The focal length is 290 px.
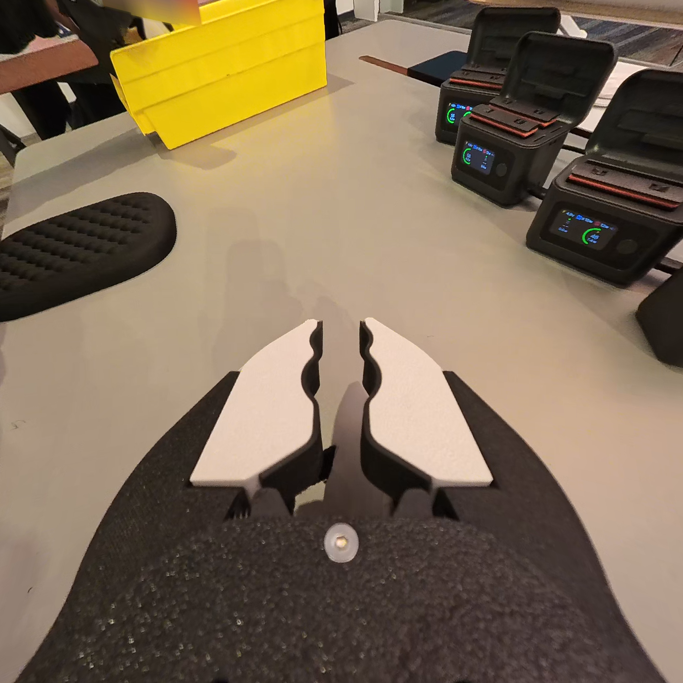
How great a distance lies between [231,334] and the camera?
0.702 ft

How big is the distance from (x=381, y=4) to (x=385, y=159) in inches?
179.13

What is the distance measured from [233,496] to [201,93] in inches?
19.80

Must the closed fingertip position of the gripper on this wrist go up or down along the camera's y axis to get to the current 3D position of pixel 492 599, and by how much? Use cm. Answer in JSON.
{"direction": "down", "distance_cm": 4.7}

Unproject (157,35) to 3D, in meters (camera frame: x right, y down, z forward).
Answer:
(-0.220, -0.365, 0.342)

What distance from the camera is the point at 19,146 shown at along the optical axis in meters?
2.052

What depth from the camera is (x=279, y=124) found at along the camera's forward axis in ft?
1.322

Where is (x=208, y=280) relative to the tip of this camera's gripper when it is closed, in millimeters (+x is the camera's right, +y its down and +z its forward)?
(-116, -45, 105)

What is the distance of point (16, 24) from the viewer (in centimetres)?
31.0

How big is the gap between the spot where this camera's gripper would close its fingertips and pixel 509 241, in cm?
17.3

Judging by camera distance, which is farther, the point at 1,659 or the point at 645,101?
the point at 645,101

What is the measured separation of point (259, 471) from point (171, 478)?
0.019m

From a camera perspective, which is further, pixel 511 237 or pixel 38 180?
pixel 38 180

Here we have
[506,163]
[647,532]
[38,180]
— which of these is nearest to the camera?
[647,532]

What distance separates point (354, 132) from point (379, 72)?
0.656 ft

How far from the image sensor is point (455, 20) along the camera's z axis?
274.9 cm

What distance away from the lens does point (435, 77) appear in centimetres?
42.0

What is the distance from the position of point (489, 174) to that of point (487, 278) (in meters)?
0.101

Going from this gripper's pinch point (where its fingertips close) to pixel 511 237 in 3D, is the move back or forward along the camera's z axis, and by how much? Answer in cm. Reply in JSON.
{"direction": "forward", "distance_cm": 8.7}

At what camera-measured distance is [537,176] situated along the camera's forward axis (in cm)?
23.4

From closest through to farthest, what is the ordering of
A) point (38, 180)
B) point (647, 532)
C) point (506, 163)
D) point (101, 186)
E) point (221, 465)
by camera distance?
point (221, 465), point (647, 532), point (506, 163), point (101, 186), point (38, 180)

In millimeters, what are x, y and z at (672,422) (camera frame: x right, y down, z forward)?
(169, 41, 146)

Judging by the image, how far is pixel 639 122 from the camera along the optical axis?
17.7 cm

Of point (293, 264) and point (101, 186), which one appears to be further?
point (101, 186)

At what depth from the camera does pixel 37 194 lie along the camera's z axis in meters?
0.381

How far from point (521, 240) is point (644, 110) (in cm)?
9.0

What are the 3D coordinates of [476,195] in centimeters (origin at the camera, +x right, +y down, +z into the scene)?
(12.5, -13.5, 26.4)
